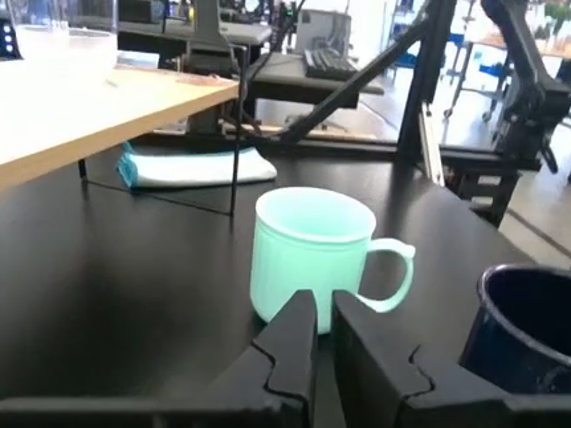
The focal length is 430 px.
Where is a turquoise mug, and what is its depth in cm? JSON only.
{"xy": [313, 253], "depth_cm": 27.1}
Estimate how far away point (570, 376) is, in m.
0.190
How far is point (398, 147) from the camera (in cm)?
76.6
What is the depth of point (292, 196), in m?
0.333
